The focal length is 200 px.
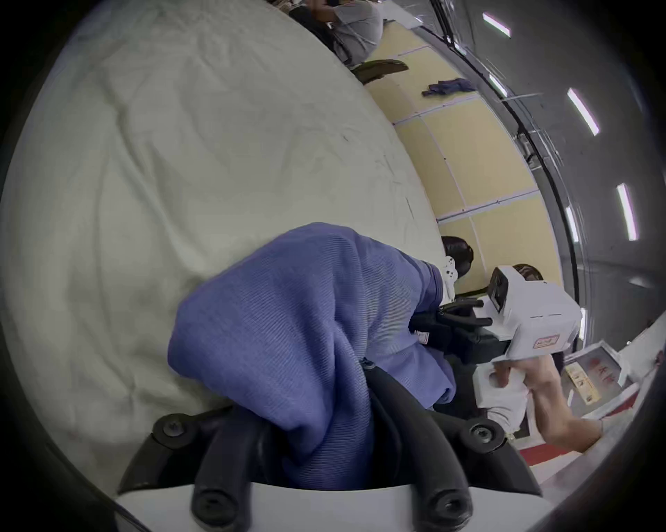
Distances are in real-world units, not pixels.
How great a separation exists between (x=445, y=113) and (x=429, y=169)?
61.1 centimetres

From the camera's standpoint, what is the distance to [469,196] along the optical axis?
119.1 centimetres

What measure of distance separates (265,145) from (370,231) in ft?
0.441

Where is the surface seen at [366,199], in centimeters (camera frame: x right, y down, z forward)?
(3.9, -7.9, 21.9)

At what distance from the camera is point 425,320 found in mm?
200

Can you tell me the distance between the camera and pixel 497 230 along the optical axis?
1.102m

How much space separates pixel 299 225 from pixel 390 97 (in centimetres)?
217.9

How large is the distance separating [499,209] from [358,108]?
1372 mm

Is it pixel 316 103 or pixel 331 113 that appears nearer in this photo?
pixel 316 103

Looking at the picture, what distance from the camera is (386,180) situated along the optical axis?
326mm

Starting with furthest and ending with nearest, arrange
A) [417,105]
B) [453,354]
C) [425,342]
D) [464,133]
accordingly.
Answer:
[417,105] → [464,133] → [425,342] → [453,354]

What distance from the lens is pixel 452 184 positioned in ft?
4.116

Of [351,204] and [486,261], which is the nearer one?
[351,204]

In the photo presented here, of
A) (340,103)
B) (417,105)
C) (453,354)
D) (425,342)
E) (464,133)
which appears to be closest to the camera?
(453,354)

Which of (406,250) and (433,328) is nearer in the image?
(433,328)

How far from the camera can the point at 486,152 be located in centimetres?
106.4

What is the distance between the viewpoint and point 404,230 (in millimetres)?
334

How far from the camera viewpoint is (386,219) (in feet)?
0.855

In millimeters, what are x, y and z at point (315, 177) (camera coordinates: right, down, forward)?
(-14, -70, 144)

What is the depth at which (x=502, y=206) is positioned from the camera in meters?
1.061

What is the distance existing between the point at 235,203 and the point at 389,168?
38.1 cm

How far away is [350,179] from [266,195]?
12.3 cm

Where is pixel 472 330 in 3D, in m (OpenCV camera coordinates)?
(0.143, 0.066, 0.163)
